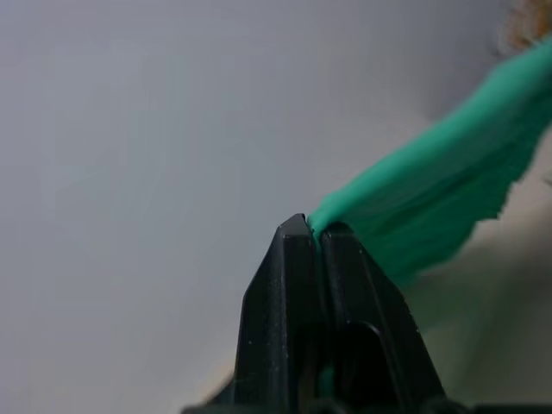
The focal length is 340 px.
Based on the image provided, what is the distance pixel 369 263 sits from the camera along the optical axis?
0.072 meters

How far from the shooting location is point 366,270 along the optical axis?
7.0cm

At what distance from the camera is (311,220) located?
8.9cm

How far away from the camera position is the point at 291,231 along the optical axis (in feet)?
0.263

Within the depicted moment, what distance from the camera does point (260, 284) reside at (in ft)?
0.231

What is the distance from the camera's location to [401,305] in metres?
0.066

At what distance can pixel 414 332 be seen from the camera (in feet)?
0.208

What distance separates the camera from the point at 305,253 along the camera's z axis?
73 millimetres

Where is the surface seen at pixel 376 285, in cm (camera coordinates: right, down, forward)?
(2.0, 1.5, 6.8)

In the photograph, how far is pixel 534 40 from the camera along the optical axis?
0.591 m
